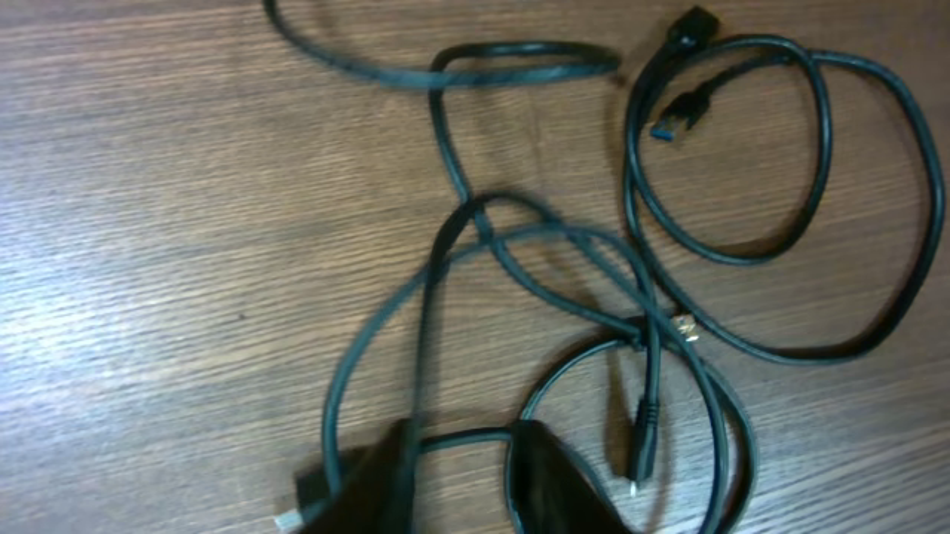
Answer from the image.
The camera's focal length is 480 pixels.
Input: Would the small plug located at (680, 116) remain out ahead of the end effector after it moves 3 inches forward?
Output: yep
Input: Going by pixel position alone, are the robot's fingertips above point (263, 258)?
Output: nope
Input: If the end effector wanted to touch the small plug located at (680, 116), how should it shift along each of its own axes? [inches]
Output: right by 3.9, up by 1.6 and forward by 6.5
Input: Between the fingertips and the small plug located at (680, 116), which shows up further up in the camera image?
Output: the small plug located at (680, 116)
